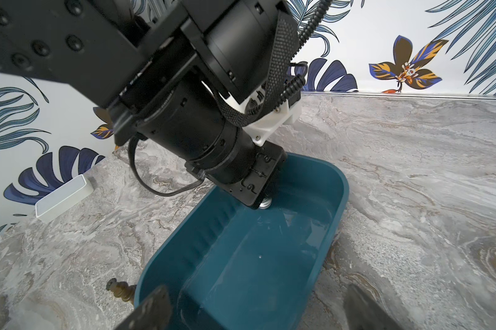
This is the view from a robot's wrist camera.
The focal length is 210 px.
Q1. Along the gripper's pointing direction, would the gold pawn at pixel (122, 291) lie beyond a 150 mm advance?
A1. no

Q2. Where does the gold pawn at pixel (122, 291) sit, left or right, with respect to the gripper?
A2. left

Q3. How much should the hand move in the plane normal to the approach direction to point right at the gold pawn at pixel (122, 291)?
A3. 156 mm to the left / 123 mm down

